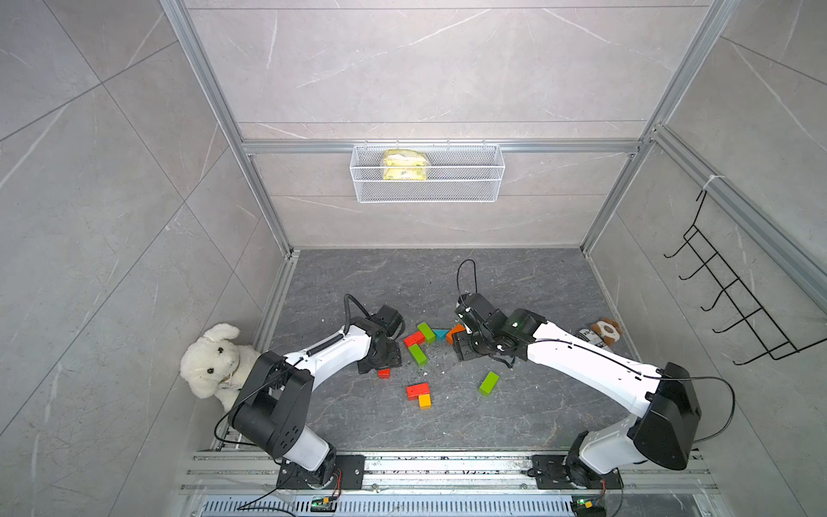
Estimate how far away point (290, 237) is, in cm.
124.1
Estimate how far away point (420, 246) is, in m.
1.257
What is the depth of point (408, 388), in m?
0.857
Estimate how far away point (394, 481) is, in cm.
74.4
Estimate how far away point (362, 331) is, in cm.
62.7
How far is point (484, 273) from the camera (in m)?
1.159
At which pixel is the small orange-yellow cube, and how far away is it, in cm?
(425, 401), 83.6 cm
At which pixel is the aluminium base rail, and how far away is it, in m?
(225, 484), 0.736 m
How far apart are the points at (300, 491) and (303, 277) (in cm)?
66.4
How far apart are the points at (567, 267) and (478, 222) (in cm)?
37.7
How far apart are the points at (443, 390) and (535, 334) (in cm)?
43.1
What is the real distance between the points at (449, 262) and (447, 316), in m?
0.240
